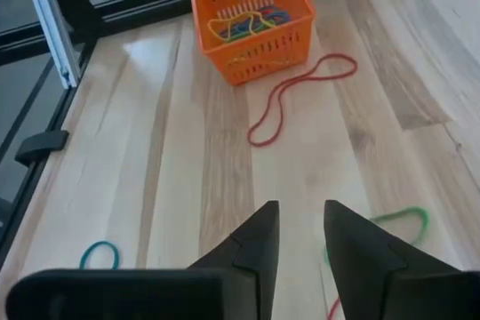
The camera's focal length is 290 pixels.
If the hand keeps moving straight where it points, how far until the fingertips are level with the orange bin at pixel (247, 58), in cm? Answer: approximately 21.1 cm
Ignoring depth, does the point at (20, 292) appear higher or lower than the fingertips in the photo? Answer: lower
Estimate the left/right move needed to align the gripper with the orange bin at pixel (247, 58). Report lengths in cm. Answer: left: 3.9 cm
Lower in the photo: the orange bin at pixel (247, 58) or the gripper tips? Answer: the gripper tips
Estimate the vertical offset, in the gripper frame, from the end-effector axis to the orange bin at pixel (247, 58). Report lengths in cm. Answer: up: 5.2 cm
